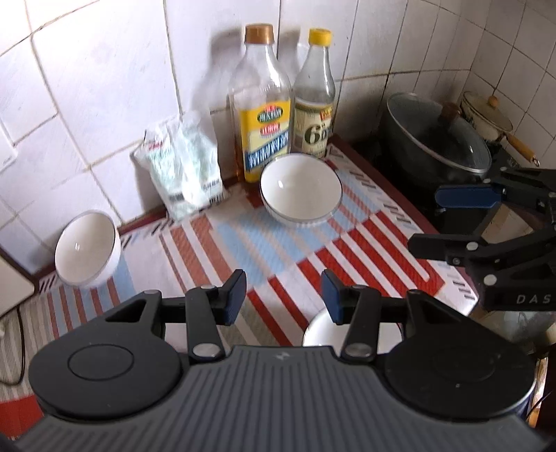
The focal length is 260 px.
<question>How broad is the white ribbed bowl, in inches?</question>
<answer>4.7 inches</answer>
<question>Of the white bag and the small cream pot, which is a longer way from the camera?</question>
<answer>The small cream pot</answer>
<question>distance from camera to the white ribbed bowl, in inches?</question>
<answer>15.8 inches</answer>
